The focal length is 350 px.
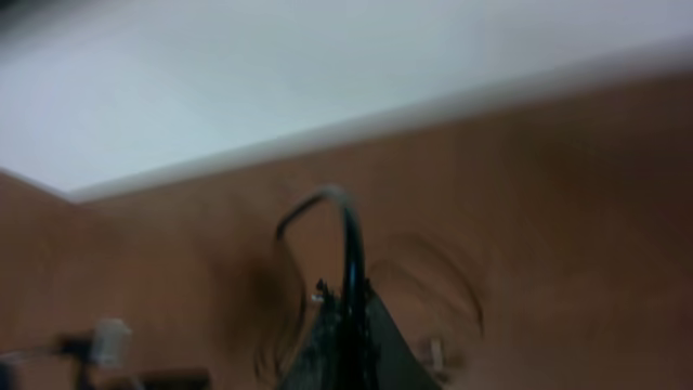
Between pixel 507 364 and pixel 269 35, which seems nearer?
pixel 507 364

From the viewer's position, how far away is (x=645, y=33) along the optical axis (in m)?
0.454

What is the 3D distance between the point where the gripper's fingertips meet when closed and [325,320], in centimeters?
1.9

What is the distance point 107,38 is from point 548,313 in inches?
27.81

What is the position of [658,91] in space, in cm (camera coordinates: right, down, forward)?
(46.7, -15.1, 51.5)

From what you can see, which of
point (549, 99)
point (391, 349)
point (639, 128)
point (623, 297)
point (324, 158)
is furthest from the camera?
point (324, 158)

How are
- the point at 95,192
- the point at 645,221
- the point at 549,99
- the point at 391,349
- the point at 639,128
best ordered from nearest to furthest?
the point at 391,349 < the point at 645,221 < the point at 639,128 < the point at 549,99 < the point at 95,192

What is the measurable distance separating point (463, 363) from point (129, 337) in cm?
62.6

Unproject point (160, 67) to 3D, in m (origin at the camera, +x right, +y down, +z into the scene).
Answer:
(-0.283, -0.195, 0.542)

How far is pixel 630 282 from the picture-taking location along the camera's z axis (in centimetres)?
41.7

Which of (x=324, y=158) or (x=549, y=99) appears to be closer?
(x=549, y=99)

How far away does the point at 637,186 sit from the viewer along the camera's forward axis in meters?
0.464

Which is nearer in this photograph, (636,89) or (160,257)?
(636,89)

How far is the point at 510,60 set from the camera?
0.499m

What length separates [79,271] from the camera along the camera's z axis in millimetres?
850

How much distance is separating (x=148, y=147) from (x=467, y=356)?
0.697m

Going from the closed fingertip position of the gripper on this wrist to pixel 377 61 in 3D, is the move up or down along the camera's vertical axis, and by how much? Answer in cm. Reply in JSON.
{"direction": "up", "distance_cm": 22.8}

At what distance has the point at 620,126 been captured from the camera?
512 millimetres

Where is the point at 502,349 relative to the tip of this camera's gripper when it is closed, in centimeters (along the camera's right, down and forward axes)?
(19.9, 15.9, 34.0)

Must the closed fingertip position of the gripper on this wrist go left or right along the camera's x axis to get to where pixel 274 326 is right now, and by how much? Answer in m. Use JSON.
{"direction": "left", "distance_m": 0.112}

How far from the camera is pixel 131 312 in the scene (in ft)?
2.347

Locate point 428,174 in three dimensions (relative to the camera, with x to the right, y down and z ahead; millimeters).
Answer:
(145, -32, 599)

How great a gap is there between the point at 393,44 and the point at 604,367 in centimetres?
46.8

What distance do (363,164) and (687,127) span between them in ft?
1.554

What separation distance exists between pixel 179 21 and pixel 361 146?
364 millimetres

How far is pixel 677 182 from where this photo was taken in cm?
44.8

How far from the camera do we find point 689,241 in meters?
0.414
